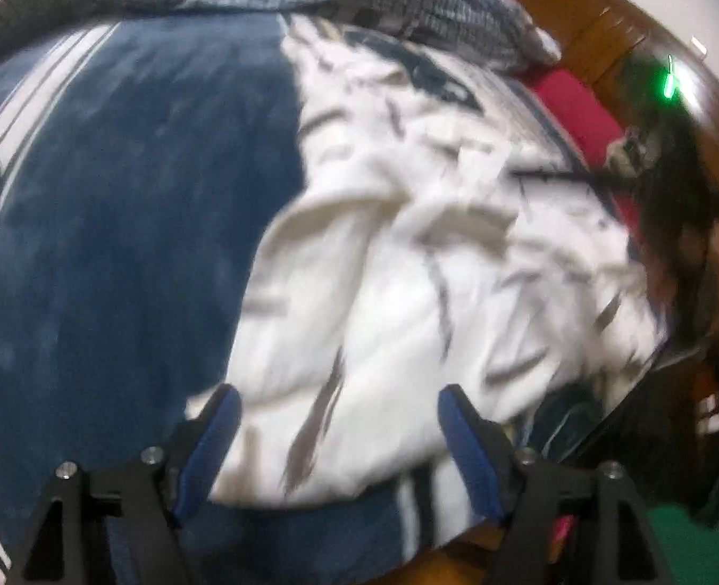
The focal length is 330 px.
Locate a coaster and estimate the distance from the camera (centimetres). I don't see the coaster anywhere in the frame.
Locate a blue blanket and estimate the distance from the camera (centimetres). column 138, row 212, 17.7 centimeters
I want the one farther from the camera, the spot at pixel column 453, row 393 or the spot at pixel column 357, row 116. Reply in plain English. The spot at pixel column 357, row 116, I'd say.
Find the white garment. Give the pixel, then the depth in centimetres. column 393, row 287, 19.4 centimeters
